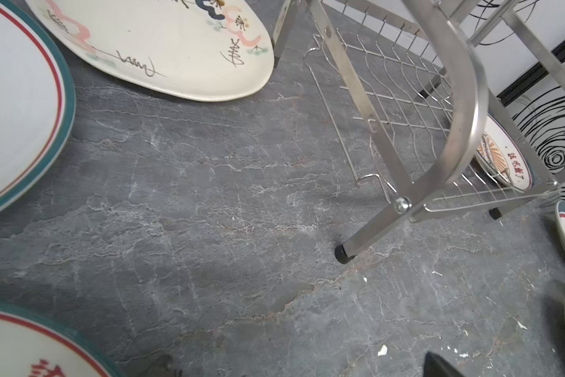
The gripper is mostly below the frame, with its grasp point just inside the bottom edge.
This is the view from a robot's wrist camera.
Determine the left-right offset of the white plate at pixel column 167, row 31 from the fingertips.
12.1 cm left
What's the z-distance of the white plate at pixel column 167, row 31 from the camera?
24.7 cm
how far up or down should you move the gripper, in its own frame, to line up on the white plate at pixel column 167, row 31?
11.9 cm up
